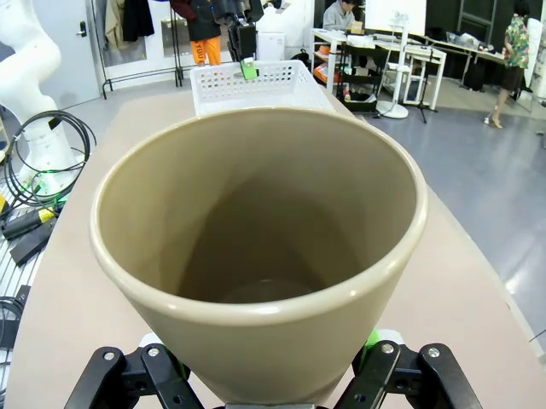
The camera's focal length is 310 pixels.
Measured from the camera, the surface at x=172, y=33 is 3.14 m away.
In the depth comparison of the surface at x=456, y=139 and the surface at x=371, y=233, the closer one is the surface at x=371, y=233.
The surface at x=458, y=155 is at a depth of 2.28 m.
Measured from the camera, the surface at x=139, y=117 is 0.69 m away.
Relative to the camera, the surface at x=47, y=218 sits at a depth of 0.60 m.
